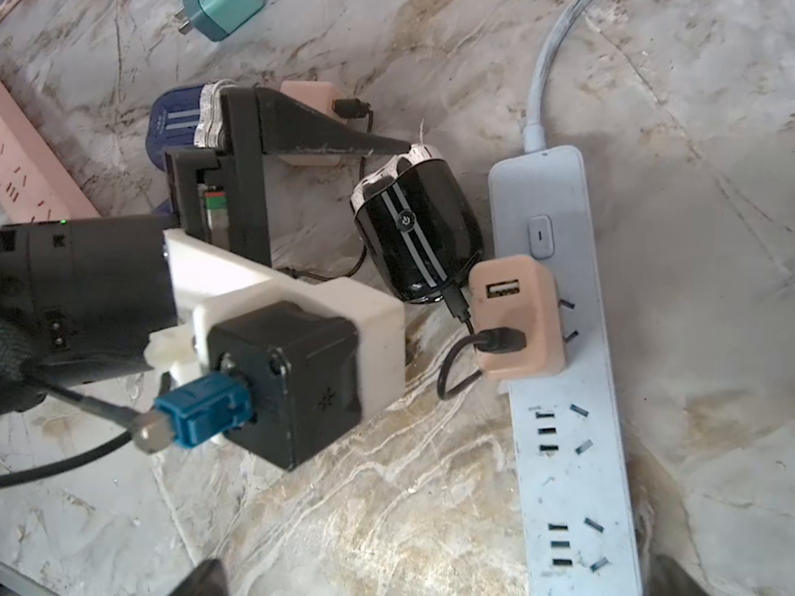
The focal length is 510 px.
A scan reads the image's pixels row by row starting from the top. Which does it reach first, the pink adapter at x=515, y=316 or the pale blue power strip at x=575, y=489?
the pink adapter
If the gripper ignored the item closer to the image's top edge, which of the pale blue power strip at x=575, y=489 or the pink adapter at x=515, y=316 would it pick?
the pale blue power strip
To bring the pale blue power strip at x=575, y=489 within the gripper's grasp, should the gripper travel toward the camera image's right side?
yes
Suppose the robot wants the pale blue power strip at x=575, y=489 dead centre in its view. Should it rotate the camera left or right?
right
